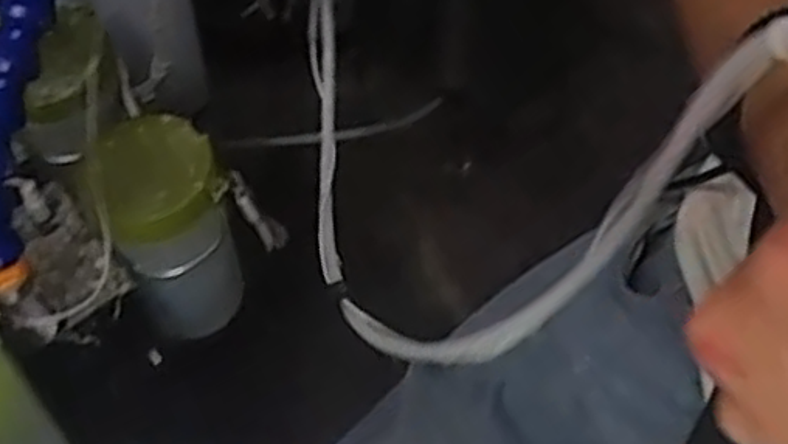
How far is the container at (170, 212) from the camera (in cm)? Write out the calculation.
Opposite edges: (149, 114), (197, 339)
Real size ≈ 13.1 cm
Apparent size = √((197 − 149)² + (339 − 114)²) = 230 px
Focal length ≈ 930 px
Distance = focal length × real size / apparent size = 930 × 13.1 / 230 = 53.0 cm
